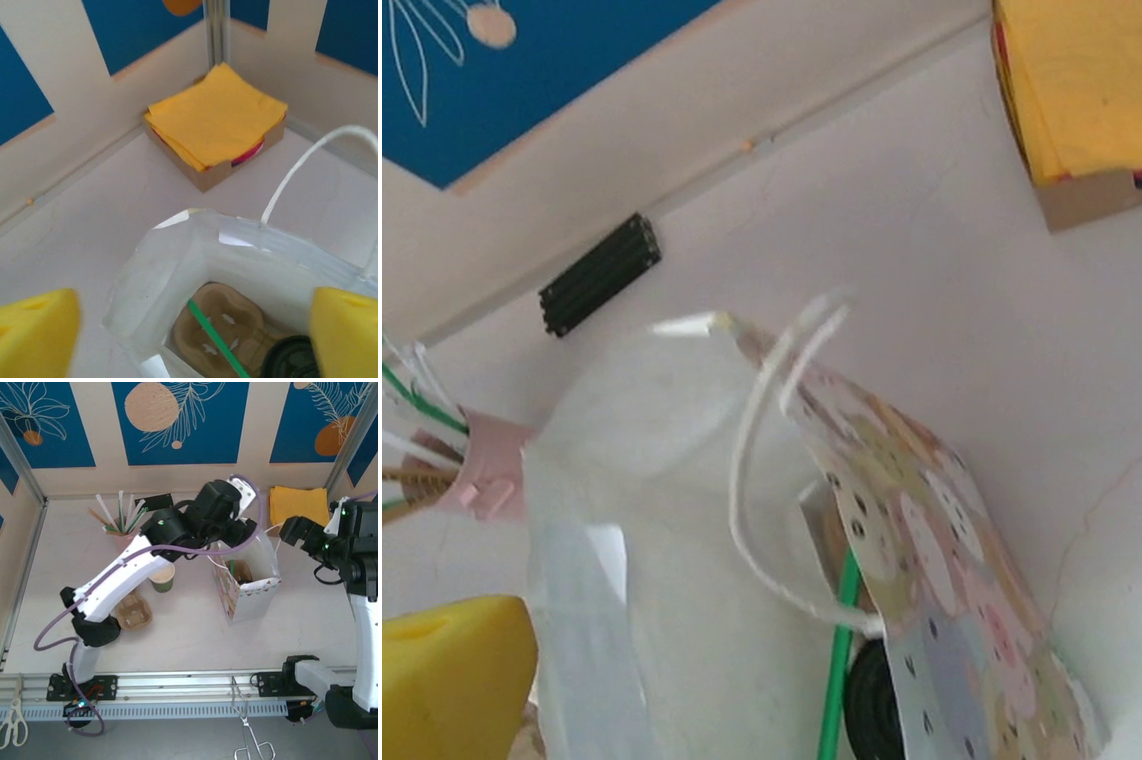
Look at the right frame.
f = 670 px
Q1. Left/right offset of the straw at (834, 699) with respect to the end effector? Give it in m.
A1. 0.013 meters left

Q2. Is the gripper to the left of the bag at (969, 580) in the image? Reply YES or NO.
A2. YES

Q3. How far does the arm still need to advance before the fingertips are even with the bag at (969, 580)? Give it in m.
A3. approx. 0.146 meters

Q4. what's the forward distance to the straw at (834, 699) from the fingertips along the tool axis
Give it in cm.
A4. approx. 16.5 centimeters

